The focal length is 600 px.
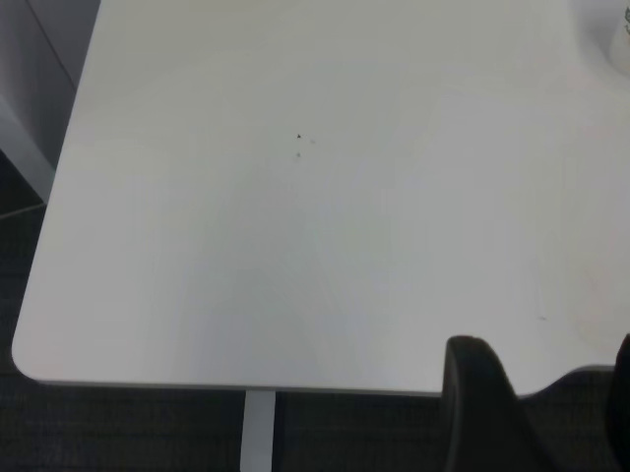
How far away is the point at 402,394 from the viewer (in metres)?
0.472

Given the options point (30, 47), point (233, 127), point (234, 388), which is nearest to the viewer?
point (234, 388)

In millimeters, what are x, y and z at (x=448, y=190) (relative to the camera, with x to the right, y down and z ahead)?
(114, -48, 544)

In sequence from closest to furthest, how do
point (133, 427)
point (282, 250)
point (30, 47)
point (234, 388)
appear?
point (234, 388)
point (282, 250)
point (30, 47)
point (133, 427)

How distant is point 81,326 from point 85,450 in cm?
83.9

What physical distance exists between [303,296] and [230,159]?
15.4cm

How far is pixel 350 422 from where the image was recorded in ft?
4.011

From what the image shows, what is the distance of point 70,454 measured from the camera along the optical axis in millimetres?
1205

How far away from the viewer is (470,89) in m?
0.594

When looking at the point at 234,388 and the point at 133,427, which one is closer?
the point at 234,388

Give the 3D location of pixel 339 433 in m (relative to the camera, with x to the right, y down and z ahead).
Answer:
(0.035, 0.382, 1.213)

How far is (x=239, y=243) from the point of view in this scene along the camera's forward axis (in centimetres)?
52.5

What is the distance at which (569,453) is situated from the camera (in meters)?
1.191

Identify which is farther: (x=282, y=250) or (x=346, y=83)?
(x=346, y=83)

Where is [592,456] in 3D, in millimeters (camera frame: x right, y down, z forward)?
(527, 418, 1189)

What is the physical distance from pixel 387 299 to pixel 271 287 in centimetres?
9.8

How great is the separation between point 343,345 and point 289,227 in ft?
0.382

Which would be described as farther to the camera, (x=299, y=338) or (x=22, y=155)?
(x=22, y=155)

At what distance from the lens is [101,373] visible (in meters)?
0.478

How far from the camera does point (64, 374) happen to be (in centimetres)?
47.8

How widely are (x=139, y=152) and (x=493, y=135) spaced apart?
333 millimetres

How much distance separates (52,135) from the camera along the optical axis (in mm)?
642

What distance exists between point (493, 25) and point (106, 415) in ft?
3.417
